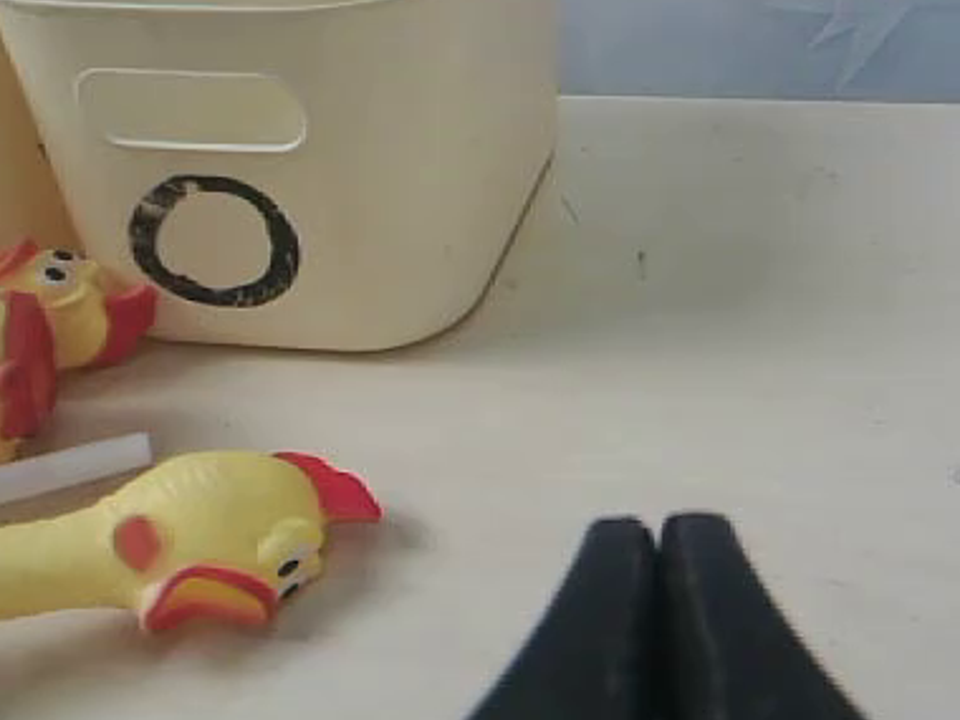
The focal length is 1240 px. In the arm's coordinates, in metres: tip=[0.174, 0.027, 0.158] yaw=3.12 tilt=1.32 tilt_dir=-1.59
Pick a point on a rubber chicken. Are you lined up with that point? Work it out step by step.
Rubber chicken: pixel (216, 534)
Where the gripper would land if lowered straight down: below the image
Offset right in the image ~ -0.124 m
Offset up in the image ~ 0.166 m
Image right, in the arm's axes = (cos(yaw), sin(yaw)) = (cos(3.12), sin(3.12)) = (-1.000, 0.022)
Image up, in the arm's axes = (-sin(yaw), cos(yaw)) = (-0.022, -1.000)
Move = offset right * image right + offset up * image up = -0.124 * (-1.000, 0.022) + 0.166 * (-0.022, -1.000) = (0.120, -0.169) m
New position = tip + move = (0.174, 0.027) + (0.120, -0.169) = (0.294, -0.142) m
Distance to move = sqrt(0.120**2 + (-0.169)**2) = 0.207 m
Lined up (within 0.02 m)? 0.207 >= 0.02, so no
